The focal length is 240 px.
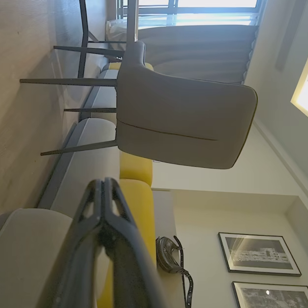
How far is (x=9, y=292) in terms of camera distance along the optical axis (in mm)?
495

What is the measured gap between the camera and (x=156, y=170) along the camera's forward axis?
2.963 metres

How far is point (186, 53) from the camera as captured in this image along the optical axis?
3.618m

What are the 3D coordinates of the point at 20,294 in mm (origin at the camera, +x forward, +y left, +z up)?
(498, 304, -325)

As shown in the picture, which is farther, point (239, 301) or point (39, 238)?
point (239, 301)

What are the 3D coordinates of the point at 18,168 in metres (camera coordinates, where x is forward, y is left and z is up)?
(0.921, 0.567, -0.062)

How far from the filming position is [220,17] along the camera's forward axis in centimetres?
371.0

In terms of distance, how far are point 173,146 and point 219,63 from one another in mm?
3113

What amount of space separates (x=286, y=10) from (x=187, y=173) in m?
2.534

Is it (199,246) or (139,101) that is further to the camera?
(199,246)

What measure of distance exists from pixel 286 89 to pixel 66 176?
3.277 metres

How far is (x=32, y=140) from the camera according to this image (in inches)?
41.69

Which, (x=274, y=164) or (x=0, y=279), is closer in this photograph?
(x=0, y=279)

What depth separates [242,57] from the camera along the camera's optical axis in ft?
12.411

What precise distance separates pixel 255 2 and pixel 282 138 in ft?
6.519

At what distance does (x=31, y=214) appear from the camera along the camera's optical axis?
0.682 m

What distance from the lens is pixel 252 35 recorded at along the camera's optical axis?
363.5 cm
